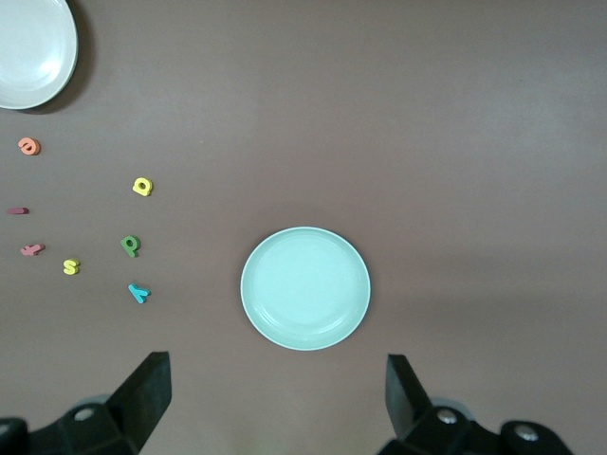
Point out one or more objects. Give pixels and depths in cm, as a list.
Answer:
- green plate [305,288]: 58.4 cm

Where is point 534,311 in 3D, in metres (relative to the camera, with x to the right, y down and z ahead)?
(0.365, 0.131, 0.580)

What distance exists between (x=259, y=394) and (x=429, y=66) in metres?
0.585

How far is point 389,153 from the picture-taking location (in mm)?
546

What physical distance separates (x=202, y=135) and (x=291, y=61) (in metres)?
0.171

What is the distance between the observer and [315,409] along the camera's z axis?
0.625 meters

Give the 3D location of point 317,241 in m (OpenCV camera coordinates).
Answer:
(0.018, 0.019, 0.568)

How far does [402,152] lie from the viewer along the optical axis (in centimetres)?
54.6

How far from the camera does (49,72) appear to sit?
0.535 m

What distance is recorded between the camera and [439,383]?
0.607 m

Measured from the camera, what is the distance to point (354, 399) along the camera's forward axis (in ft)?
2.029

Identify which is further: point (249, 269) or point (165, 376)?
point (249, 269)

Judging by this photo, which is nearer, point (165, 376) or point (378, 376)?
point (165, 376)

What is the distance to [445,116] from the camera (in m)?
0.534

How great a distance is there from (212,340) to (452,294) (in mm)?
398

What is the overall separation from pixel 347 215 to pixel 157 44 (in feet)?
1.237

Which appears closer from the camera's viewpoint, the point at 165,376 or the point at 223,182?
the point at 165,376

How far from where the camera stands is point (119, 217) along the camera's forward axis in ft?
1.900
